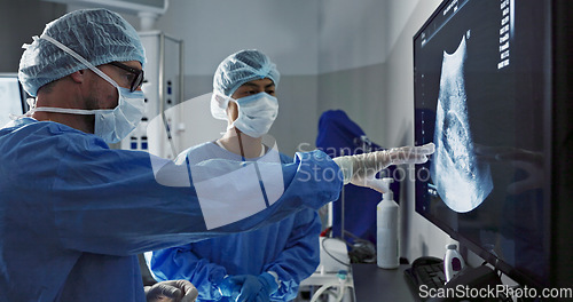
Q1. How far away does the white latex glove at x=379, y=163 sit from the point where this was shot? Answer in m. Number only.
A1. 1.30

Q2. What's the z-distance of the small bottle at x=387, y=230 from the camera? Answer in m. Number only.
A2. 1.89

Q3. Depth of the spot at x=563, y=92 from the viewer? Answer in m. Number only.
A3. 0.97

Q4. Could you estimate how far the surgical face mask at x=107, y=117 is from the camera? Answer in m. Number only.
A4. 1.33

